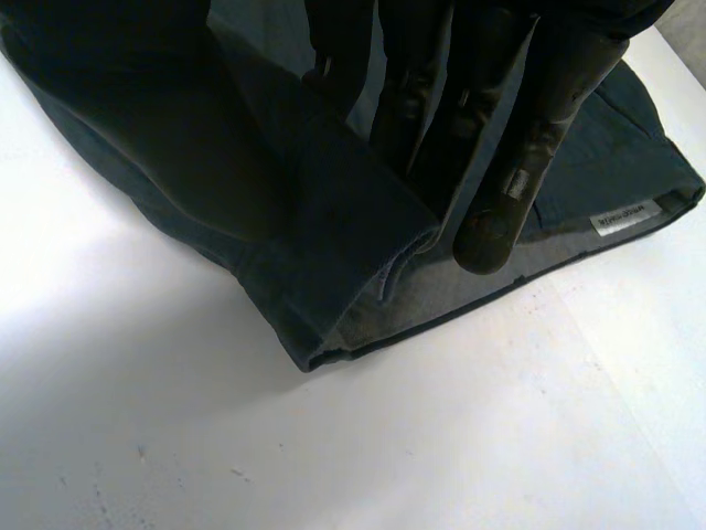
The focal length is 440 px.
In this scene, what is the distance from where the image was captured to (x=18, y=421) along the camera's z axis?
121 millimetres

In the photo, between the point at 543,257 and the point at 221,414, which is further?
the point at 543,257

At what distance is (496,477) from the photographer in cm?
18.3

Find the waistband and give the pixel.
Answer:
(331, 255)

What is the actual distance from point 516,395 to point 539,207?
0.414 ft

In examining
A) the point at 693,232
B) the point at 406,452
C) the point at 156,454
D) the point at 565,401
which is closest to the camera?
the point at 156,454

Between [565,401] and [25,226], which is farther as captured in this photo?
[565,401]

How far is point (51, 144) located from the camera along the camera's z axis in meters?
0.162

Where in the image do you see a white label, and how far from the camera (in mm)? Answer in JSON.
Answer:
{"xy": [627, 216], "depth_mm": 312}

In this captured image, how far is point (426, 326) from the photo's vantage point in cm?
20.0

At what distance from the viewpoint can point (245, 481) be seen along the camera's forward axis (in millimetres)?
140

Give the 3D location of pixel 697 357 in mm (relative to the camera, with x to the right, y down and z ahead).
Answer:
(238, 65, 294)

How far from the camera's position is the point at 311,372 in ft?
0.544

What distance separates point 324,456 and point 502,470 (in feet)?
0.274

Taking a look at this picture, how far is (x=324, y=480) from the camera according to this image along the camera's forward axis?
151mm

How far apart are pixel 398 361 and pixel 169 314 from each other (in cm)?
9.4

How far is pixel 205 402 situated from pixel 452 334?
4.57 inches

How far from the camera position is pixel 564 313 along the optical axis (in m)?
0.252

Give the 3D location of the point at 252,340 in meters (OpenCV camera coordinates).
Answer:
(-0.036, 0.029, 0.161)
